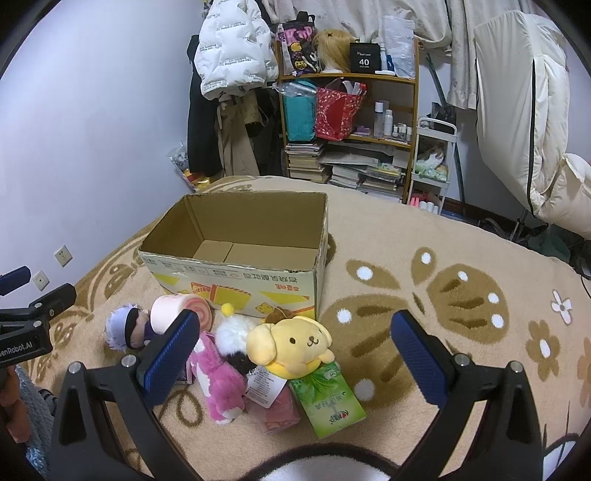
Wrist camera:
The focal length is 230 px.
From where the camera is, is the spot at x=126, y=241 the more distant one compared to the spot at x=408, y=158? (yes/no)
No
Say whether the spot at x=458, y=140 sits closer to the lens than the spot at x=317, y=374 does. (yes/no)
No
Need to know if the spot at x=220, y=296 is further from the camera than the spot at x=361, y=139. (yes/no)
No
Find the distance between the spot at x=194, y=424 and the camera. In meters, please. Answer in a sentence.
From the lens, the spot at x=194, y=424 is about 0.186 metres away.
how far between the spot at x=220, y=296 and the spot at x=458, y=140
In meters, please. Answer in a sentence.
The spot at x=220, y=296 and the spot at x=458, y=140 are 1.379 metres apart.
